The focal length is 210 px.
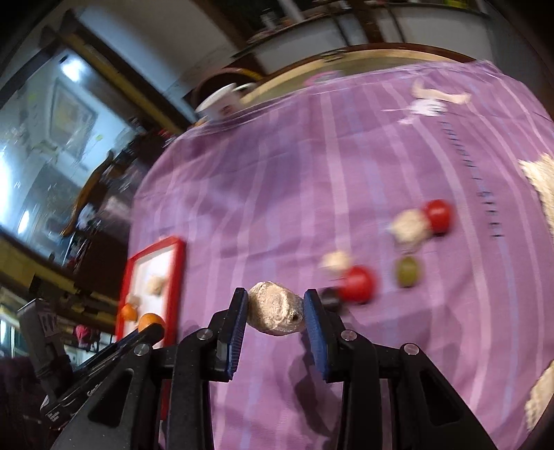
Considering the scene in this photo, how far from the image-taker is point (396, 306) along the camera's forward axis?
0.152 metres

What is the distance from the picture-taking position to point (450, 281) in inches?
5.16

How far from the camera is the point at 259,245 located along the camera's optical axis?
0.258 m

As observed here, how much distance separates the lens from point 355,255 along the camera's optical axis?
192 mm

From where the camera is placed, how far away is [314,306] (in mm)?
97

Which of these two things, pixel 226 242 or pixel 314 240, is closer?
pixel 314 240

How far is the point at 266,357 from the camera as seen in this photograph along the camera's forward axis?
190 mm

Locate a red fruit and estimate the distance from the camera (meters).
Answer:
[357,285], 0.157 meters

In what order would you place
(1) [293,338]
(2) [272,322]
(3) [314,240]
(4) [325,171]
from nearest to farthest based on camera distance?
(2) [272,322] → (1) [293,338] → (3) [314,240] → (4) [325,171]

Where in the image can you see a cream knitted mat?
(540,180)

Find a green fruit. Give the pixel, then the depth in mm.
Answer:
(408, 271), 143 mm

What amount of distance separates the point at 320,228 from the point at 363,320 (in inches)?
4.17

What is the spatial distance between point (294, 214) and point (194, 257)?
17.3 cm

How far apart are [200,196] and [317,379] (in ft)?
1.147

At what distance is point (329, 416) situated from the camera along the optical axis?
5.14 inches

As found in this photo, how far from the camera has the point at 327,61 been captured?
1.698 ft

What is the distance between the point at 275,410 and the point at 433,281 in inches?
7.34

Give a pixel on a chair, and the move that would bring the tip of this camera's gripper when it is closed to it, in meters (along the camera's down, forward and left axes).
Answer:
(94, 187), offset (-0.249, 0.496, 0.743)

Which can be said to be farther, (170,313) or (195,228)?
(195,228)

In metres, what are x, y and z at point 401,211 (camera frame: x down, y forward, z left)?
(-0.028, 0.184, -0.129)

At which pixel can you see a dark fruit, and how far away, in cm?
[329, 298], 17.0 cm

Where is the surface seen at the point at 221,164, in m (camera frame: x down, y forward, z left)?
(-0.151, 0.407, 0.107)
